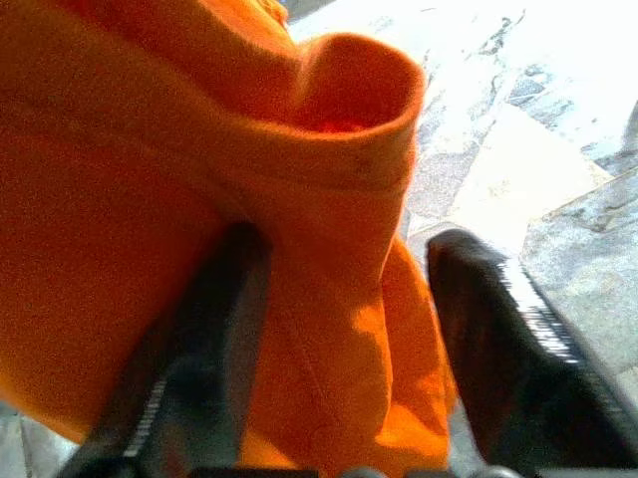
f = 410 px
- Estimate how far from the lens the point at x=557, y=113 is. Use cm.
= 94.0
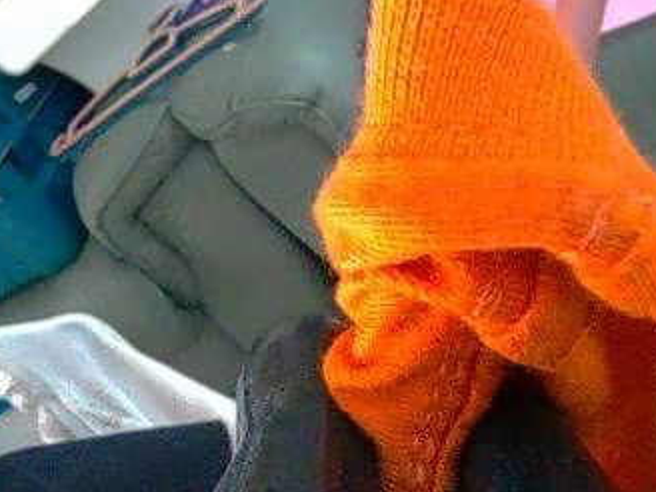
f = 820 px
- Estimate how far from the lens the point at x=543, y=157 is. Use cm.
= 6.3
